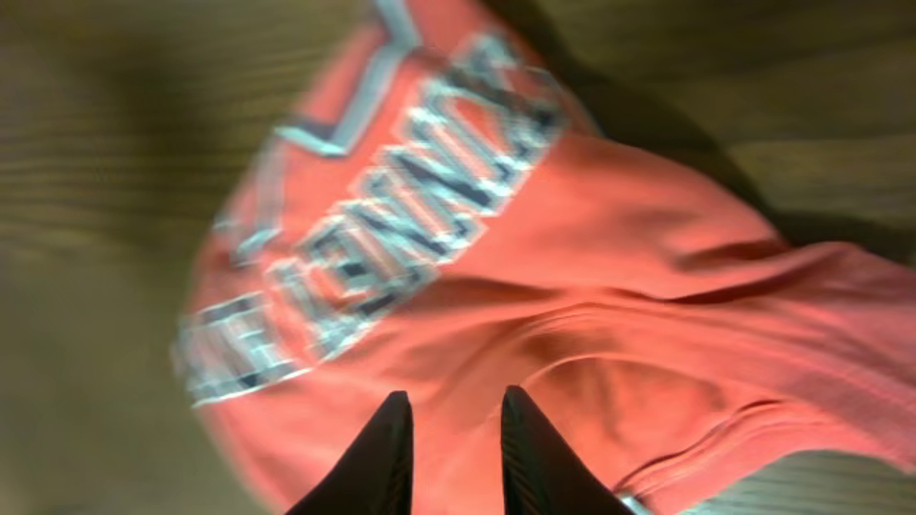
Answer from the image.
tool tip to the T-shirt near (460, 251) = 10.2 cm.
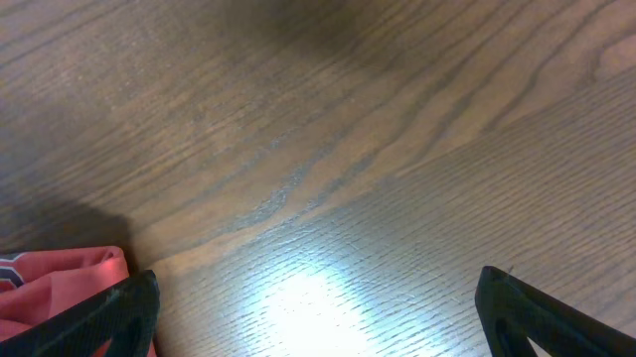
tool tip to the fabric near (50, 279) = 23.5 cm.
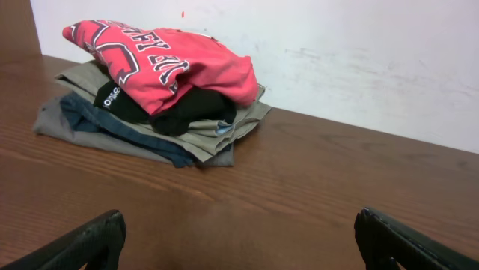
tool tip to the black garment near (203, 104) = 27.3 cm.
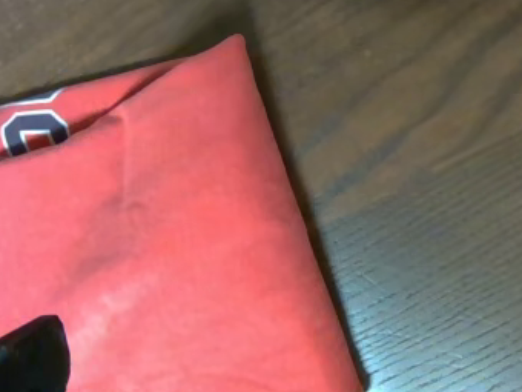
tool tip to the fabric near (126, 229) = 12.6 cm.
